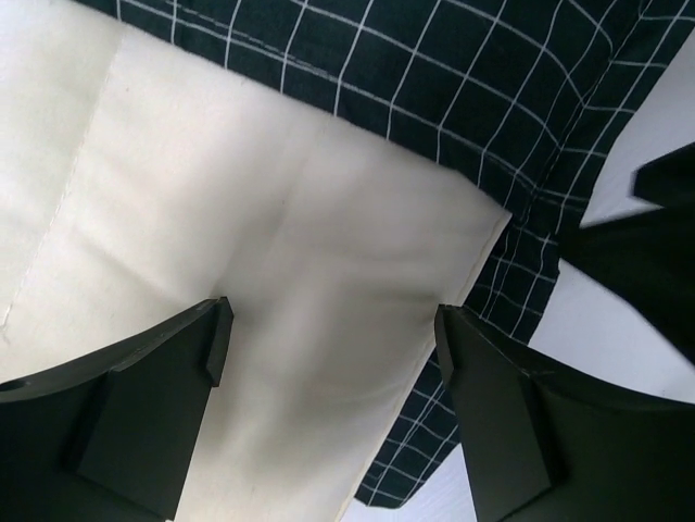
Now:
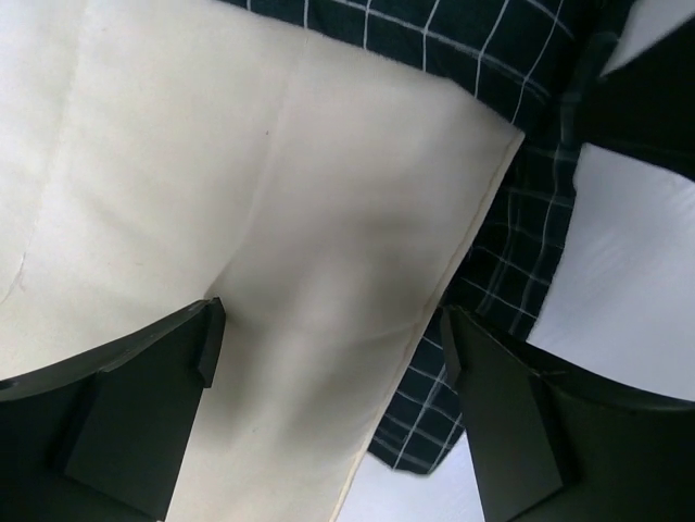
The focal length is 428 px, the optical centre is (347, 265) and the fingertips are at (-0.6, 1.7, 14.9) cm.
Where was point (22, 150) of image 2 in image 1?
[22, 198]
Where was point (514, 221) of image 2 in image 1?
[497, 286]
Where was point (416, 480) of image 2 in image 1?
[388, 512]
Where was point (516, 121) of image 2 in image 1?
[507, 205]
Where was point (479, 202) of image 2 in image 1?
[470, 270]
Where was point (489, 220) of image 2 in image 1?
[477, 283]
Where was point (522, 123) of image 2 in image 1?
[512, 206]
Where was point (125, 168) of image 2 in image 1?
[136, 222]
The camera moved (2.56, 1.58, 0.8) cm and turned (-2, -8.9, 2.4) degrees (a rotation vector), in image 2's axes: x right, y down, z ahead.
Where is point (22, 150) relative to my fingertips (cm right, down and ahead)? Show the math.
Same point in image 1: (22, 198)
Lens distortion: small
Corrected for the turn = (22, 198) rotated by (2, 8.9, -2.4) degrees = (113, 201)
Parallax in x = 113 - 22 = 91 px
Pixels from centre = 113 - 347 = -234 px
Depth = (focal length · move right - pixels from centre · move ahead) / parallax = (428 · 2.56 - (-234) · 0.8) / 91 = (1095.68 - (-187.2)) / 91 = 1282.88 / 91 = 14.1 cm
Right of the camera ≈ -10.9 cm
Down from the camera ≈ -3.8 cm
Offset = (right, down, depth) - fingertips = (-10.9, -3.8, 14.1) - (-0.6, 1.7, 14.9) = (-10.3, -5.5, -0.8) cm
If I closed now, would that point be between the fingertips? no
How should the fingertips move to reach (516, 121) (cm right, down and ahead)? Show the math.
Same point in image 1: (507, 205)
Lens distortion: small
Corrected for the turn = (507, 205) rotated by (2, 8.9, -2.4) degrees = (586, 176)
Parallax in x = 586 - 516 = 70 px
Pixels from centre = 586 - 347 = 239 px
Depth = (focal length · move right - pixels from centre · move ahead) / parallax = (428 · 2.56 - 239 · 0.8) / 70 = (1095.68 - 191.2) / 70 = 904.48 / 70 = 12.9 cm
Right of the camera = (x - centre x) · depth / focal length = (516 - 347) · 12.9 / 428 = 5.1 cm
Down from the camera = (y - centre y) · depth / focal length = (121 - 265) · 12.9 / 428 = -4.3 cm
Offset = (right, down, depth) - fingertips = (5.1, -4.3, 12.9) - (-0.6, 1.7, 14.9) = (5.7, -6.0, -2.0) cm
If I closed now, would that point be between the fingertips? no
